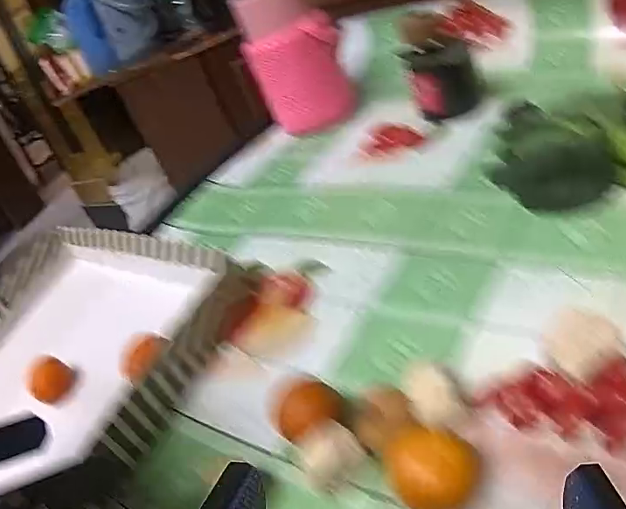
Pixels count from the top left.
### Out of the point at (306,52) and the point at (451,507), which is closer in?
the point at (451,507)

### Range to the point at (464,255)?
28.7 centimetres

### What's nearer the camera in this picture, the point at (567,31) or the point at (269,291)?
the point at (269,291)

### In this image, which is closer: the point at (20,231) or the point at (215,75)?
the point at (215,75)

